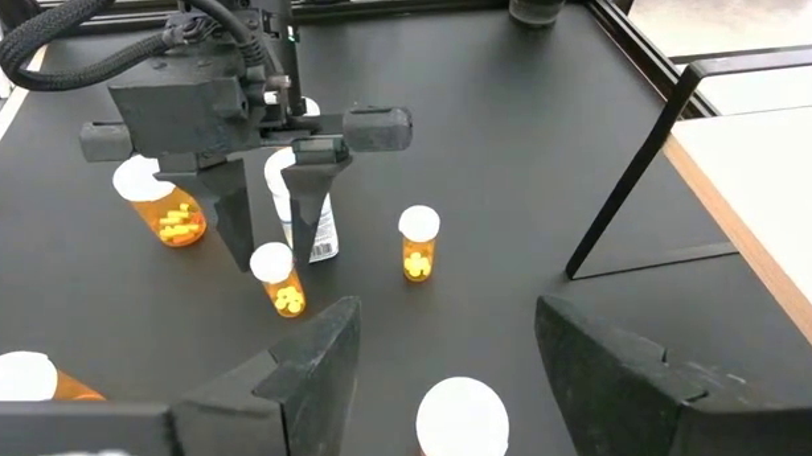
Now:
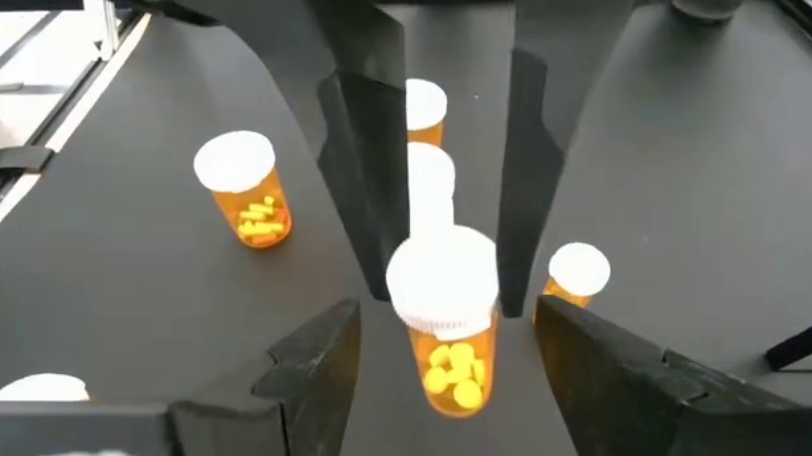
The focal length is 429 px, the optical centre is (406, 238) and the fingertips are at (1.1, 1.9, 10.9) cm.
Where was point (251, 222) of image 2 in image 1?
[171, 226]
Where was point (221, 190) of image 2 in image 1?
[140, 200]
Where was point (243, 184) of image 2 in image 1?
[159, 193]
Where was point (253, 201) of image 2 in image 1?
[170, 208]
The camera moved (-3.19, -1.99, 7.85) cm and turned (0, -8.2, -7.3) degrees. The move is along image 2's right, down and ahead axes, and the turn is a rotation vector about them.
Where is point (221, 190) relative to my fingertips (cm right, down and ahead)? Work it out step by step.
In image 1: (140, 200)
Lens distortion: small
Without the rotation = (140, 200) rotated by (0, 8.2, 7.3) degrees = (225, 175)
Parallax in y = 175 − 190 = -15 px
Pixels from centre = 175 − 238 = -63 px
Depth = (focal length × move down − pixels from centre × move ahead) ÷ parallax = (429 × (-1.99) − (-63) × 7.85) ÷ (-15) = (-853.71 − (-494.55)) ÷ (-15) = -359.16 ÷ (-15) = 23.9 cm
Right of the camera = (x − centre x) × depth ÷ focal length = (221 − 406) × 23.9 ÷ 429 = -10.3 cm
Down from the camera = (y − centre y) × depth ÷ focal length = (190 − 238) × 23.9 ÷ 429 = -2.7 cm
From the fingertips = (right, down, depth) − fingertips = (-10.3, -2.7, 23.9) − (1.1, 1.9, 10.9) = (-11.4, -4.6, 13.0) cm
Would the fingertips close on that exact spot? no
